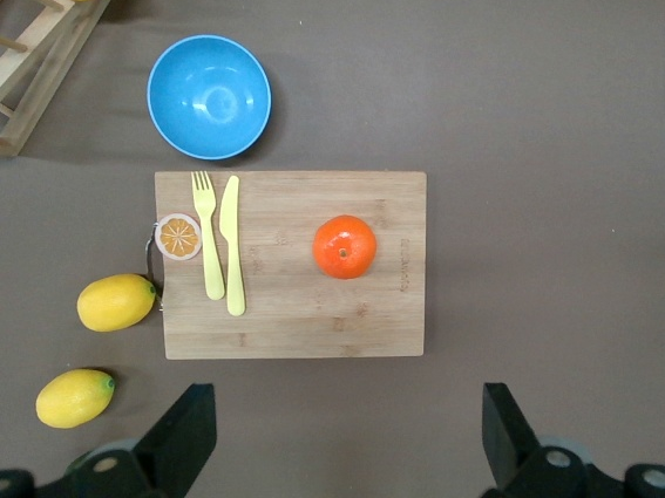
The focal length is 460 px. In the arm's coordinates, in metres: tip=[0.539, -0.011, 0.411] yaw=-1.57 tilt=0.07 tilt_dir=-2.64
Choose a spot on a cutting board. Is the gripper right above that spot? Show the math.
Cutting board: pixel (303, 313)
Going straight down, the gripper lands at: (359, 228)
Offset right in the image ≈ -0.074 m
Offset up in the image ≈ -0.115 m
Image right, in the arm's axes = (cos(yaw), sin(yaw)) = (cos(-1.57), sin(-1.57)) = (0.001, -1.000)
Image up, in the arm's axes = (-sin(yaw), cos(yaw)) = (1.000, 0.001)
Move = offset right · image right + offset up · image up = -0.074 · (0.001, -1.000) + (-0.115) · (1.000, 0.001) = (-0.115, 0.074) m
Goal = tip + move = (0.539, -0.011) + (-0.115, 0.074) = (0.424, 0.063) m
Distance to move = √((-0.115)² + 0.074²) = 0.137 m
Lined up (within 0.02 m)? 0.137 ≥ 0.02, so no
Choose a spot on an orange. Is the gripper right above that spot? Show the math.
Orange: pixel (345, 245)
Going straight down, the gripper lands at: (359, 228)
Offset right in the image ≈ -0.016 m
Offset up in the image ≈ -0.018 m
Image right, in the arm's axes = (cos(yaw), sin(yaw)) = (cos(-1.57), sin(-1.57)) = (0.001, -1.000)
Image up, in the arm's axes = (-sin(yaw), cos(yaw)) = (1.000, 0.001)
Move = offset right · image right + offset up · image up = -0.016 · (0.001, -1.000) + (-0.018) · (1.000, 0.001) = (-0.018, 0.016) m
Goal = tip + move = (0.539, -0.011) + (-0.018, 0.016) = (0.521, 0.005) m
Distance to move = √((-0.018)² + 0.016²) = 0.024 m
Lined up (within 0.02 m)? 0.024 ≥ 0.02, so no
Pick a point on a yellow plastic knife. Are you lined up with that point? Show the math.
Yellow plastic knife: pixel (228, 217)
Going straight down, the gripper lands at: (359, 228)
Offset right in the image ≈ -0.159 m
Offset up in the image ≈ 0.010 m
Image right, in the arm's axes = (cos(yaw), sin(yaw)) = (cos(-1.57), sin(-1.57)) = (0.001, -1.000)
Image up, in the arm's axes = (-sin(yaw), cos(yaw)) = (1.000, 0.001)
Move = offset right · image right + offset up · image up = -0.159 · (0.001, -1.000) + 0.010 · (1.000, 0.001) = (0.010, 0.159) m
Goal = tip + move = (0.539, -0.011) + (0.010, 0.159) = (0.549, 0.148) m
Distance to move = √(0.010² + 0.159²) = 0.159 m
Lined up (within 0.02 m)? 0.159 ≥ 0.02, so no
